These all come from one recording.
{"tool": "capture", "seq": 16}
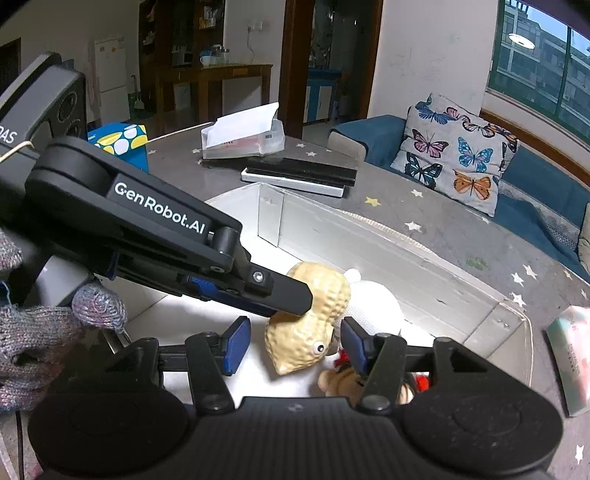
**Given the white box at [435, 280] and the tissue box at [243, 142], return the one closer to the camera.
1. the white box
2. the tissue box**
1

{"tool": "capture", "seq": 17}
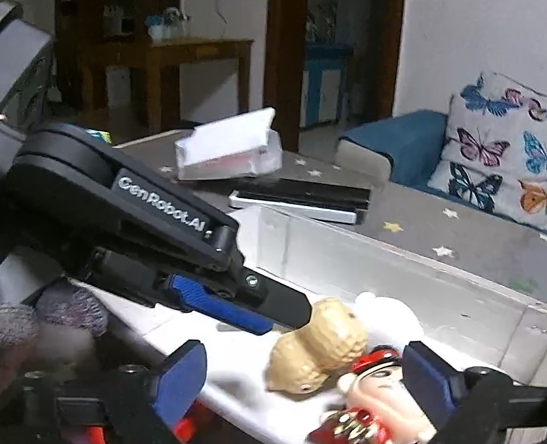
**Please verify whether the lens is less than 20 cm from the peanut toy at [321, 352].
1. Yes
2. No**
2

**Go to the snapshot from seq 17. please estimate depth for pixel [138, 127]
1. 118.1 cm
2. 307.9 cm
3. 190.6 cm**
2

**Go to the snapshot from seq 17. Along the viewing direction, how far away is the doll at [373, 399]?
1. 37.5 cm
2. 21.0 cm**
2

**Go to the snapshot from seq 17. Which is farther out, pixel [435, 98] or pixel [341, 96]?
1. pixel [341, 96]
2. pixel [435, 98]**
1

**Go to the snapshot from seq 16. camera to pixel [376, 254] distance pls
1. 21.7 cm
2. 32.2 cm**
1

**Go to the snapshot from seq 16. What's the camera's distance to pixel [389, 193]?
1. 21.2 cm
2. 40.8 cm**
2

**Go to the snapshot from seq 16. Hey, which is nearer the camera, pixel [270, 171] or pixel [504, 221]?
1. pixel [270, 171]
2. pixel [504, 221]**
1

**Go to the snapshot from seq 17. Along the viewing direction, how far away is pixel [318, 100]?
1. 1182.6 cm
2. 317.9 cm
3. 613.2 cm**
2

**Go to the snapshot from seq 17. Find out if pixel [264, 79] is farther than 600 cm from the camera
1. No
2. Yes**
1

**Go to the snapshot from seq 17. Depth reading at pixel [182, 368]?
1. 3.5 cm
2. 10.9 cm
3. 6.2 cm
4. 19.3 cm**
2

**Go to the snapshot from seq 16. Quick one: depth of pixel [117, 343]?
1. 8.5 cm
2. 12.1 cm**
2

